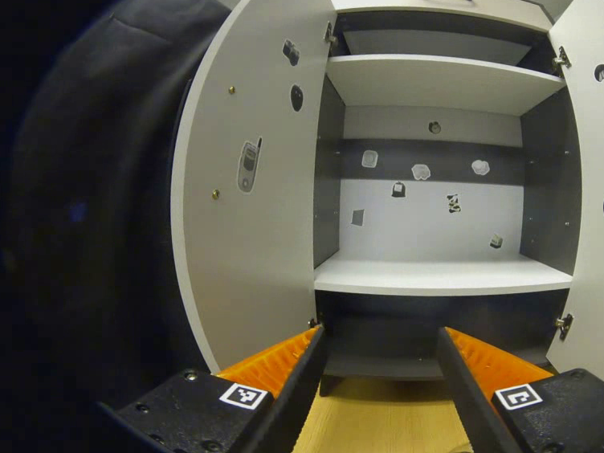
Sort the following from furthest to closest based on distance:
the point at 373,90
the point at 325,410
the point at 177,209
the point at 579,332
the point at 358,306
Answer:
the point at 358,306 > the point at 373,90 > the point at 325,410 > the point at 579,332 > the point at 177,209

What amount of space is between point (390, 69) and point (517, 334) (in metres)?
0.730

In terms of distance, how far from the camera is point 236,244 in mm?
225

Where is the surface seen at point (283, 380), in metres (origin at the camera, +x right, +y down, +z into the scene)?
(-0.014, 0.076, 0.096)

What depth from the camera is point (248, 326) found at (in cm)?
23.3

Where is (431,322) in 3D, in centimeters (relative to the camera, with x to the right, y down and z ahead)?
(31.4, 28.9, 55.6)

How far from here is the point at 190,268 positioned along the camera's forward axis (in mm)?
171

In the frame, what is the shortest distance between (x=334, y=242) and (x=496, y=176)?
47.9cm

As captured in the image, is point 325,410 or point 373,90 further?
point 373,90

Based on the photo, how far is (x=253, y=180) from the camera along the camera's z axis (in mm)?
245

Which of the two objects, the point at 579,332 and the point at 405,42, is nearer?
the point at 579,332

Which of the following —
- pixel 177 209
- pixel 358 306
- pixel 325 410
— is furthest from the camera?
pixel 358 306

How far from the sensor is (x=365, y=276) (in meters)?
0.437

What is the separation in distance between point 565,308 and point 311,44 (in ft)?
2.229

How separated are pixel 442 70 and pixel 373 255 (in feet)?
1.760

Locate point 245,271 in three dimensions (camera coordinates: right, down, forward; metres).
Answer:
(-0.055, 0.047, 0.237)

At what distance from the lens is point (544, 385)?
0.140ft

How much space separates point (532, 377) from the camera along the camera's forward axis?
5.6cm

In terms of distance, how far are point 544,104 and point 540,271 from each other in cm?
44.4

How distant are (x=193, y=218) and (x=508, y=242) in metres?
0.720

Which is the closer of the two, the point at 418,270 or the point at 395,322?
the point at 418,270

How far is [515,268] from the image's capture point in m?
0.385

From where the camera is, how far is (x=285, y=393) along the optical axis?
0.084m
